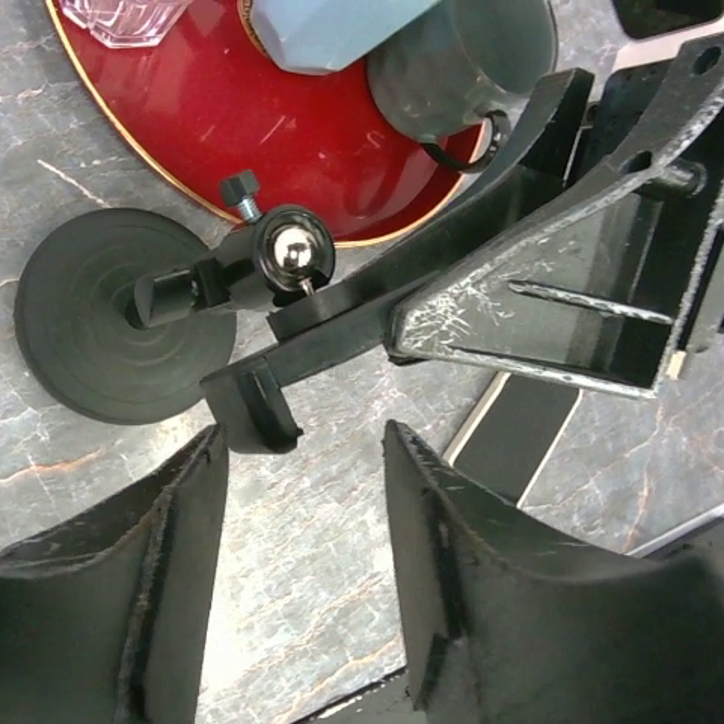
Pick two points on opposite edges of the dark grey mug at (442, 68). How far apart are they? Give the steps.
Physical size ≈ 11.7 cm
Opposite edges: (372, 94), (556, 29)
Apparent size = √((556 − 372)² + (94 − 29)²) = 195 px
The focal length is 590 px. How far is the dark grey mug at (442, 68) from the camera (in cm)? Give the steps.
Distance from the camera = focal length × physical size / apparent size = 590 × 11.7 / 195 = 35.4 cm
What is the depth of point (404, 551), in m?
0.120
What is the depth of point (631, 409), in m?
0.532
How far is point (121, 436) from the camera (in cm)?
30.7
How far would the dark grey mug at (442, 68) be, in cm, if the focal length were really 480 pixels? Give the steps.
Distance from the camera = focal length × physical size / apparent size = 480 × 11.7 / 195 = 28.8 cm
